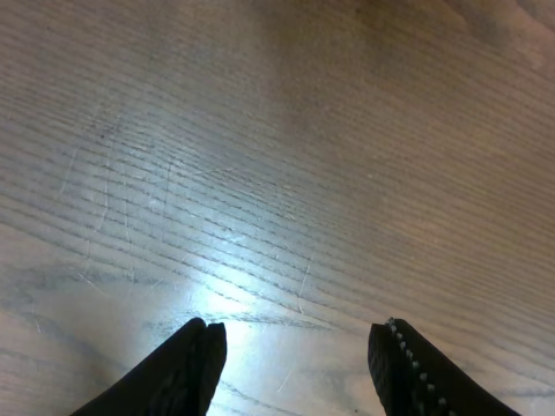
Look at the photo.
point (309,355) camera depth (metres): 0.240
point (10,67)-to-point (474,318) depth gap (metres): 0.062
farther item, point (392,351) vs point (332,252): point (332,252)
